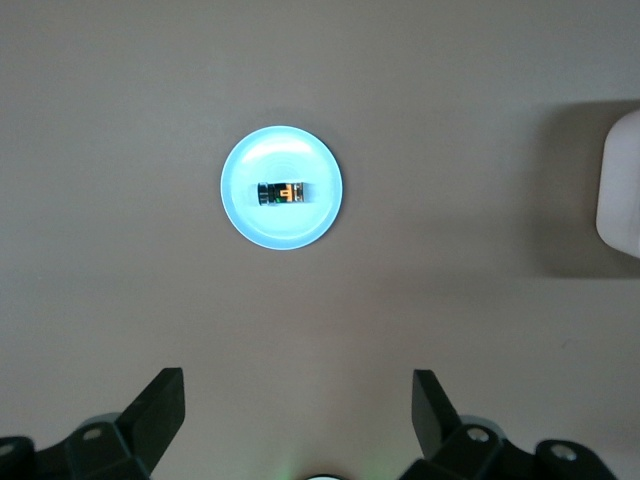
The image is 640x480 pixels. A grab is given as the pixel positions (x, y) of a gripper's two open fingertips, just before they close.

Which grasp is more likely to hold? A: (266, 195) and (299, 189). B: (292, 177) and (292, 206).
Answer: B

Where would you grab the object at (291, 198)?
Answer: [[281, 175], [284, 209]]

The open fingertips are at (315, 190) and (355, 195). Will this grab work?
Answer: Yes

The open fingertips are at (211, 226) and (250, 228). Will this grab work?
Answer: No

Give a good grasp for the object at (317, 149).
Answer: [[263, 122], [271, 150]]

